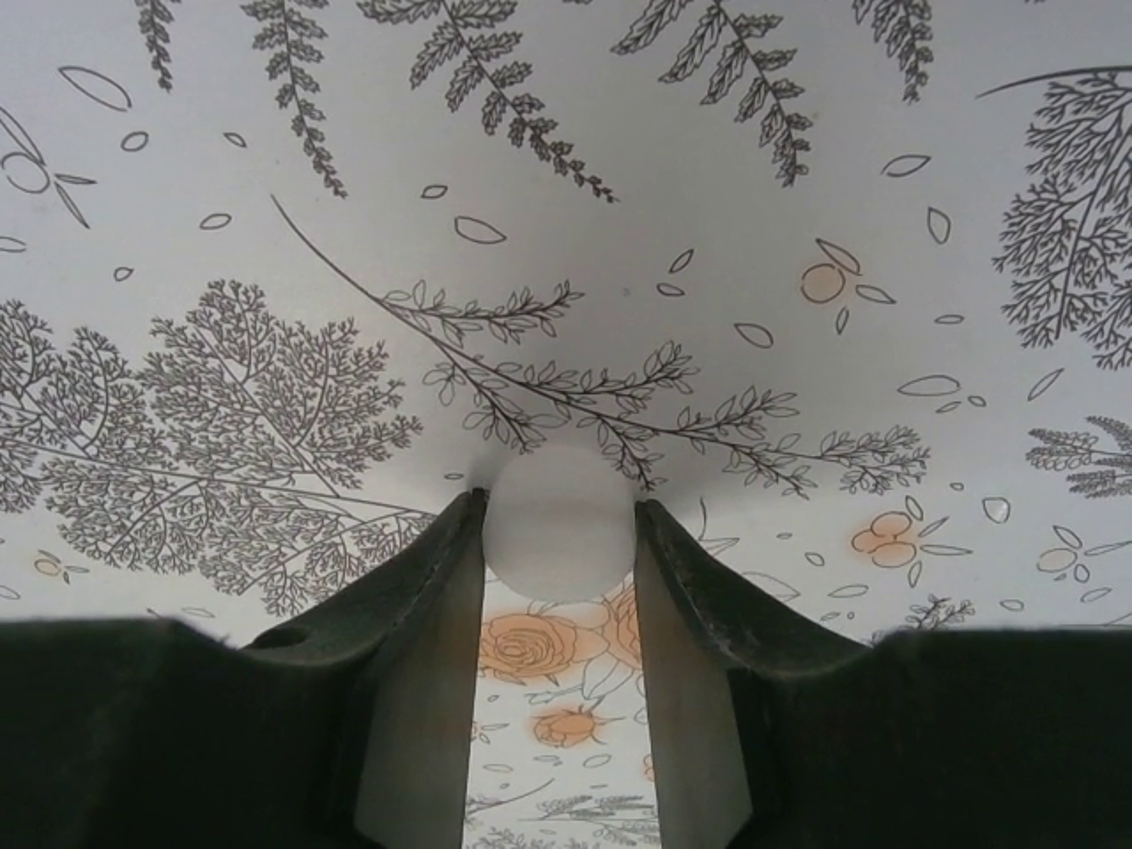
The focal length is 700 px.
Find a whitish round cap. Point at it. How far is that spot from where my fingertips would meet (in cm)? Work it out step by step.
Where the fingertips would meet: at (561, 511), depth ≈ 14.9 cm
Whitish round cap: at (559, 531), depth ≈ 13.6 cm
Ahead = object depth - fingertip depth = 13.6 - 14.9 = -1.3 cm
Right of the fingertips ≈ 0.0 cm
Down from the fingertips ≈ 0.2 cm
Total distance = √(ahead² + right² + down²) = √((-1.3)² + 0.0² + 0.2²) = 1.3 cm
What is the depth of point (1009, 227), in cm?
11.2
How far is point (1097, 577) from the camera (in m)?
0.16
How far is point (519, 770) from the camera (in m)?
0.21
